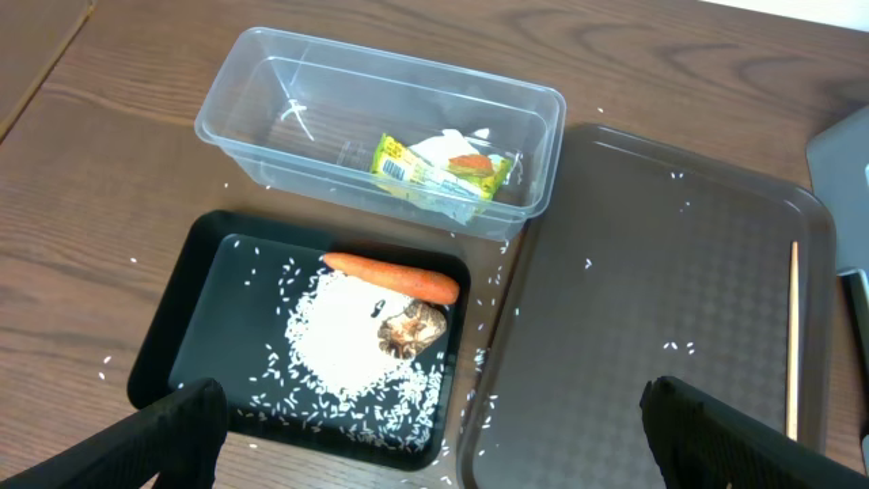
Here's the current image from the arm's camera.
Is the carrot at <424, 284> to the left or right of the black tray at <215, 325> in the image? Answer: right
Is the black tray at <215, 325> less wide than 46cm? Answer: Yes
